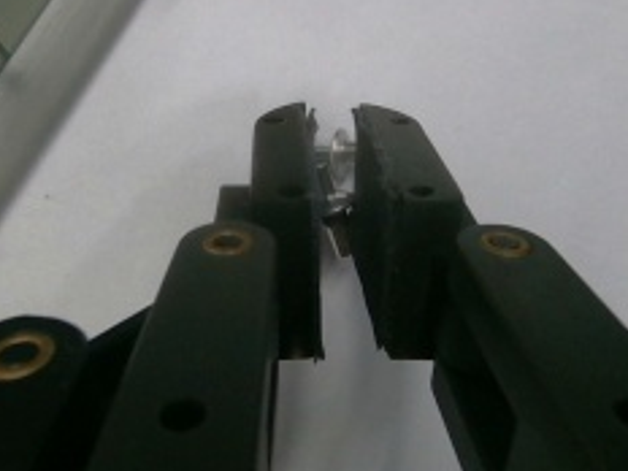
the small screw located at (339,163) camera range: 10.6 centimeters
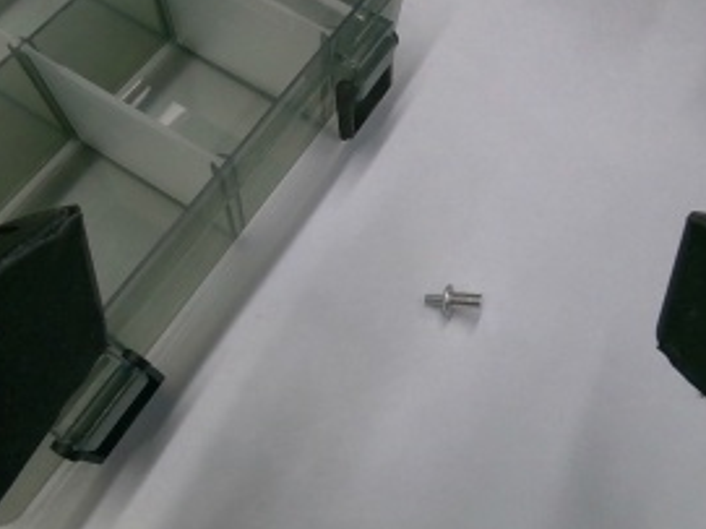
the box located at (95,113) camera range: 15.1 centimeters
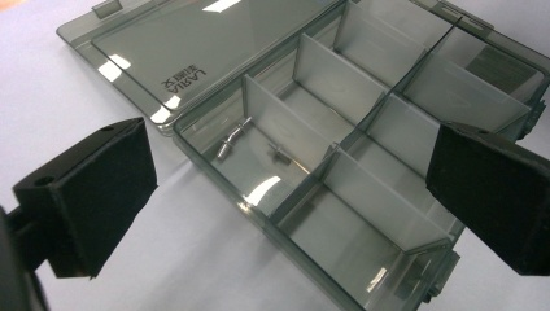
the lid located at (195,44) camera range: 21.6 centimeters
